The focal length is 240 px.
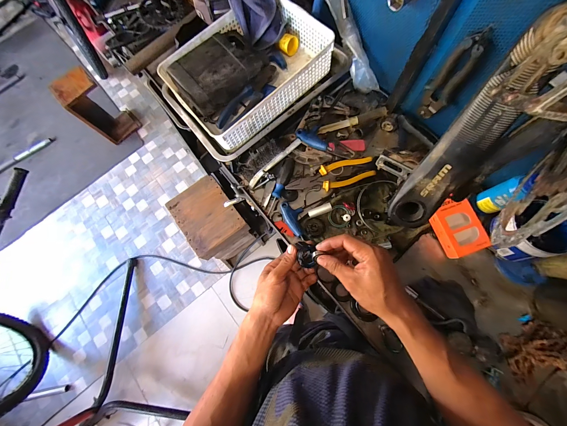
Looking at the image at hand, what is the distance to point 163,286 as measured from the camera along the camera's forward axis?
54.39 inches

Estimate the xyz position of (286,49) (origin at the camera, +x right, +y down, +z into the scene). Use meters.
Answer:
(0.006, -0.384, 0.564)

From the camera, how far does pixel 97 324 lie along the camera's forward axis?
1344 millimetres

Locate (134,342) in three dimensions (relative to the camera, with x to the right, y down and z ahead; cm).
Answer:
(-81.2, 70.3, 130.6)

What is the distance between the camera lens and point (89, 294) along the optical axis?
141.6 centimetres

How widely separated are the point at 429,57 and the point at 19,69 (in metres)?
2.603

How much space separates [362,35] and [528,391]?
791 mm

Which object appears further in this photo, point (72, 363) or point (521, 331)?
point (72, 363)

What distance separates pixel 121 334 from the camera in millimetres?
1278

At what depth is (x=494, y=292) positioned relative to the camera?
497 millimetres

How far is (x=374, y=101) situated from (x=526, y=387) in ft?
2.223

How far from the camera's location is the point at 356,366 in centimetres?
35.4

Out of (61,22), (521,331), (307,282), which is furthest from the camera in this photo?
(61,22)

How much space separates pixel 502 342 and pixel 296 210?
485 millimetres

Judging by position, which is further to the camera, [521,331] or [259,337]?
[521,331]

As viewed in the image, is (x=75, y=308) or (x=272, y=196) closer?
(x=272, y=196)

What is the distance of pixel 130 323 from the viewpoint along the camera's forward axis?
1.315 m

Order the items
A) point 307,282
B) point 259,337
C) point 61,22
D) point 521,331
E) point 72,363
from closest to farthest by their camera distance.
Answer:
point 259,337
point 307,282
point 521,331
point 72,363
point 61,22

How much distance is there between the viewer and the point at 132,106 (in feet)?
5.556

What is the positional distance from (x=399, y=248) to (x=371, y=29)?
0.480 meters

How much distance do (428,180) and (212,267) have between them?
1.335m

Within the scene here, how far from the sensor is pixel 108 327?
1.331 meters

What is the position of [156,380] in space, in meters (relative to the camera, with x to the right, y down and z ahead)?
(-0.656, 0.866, 1.236)
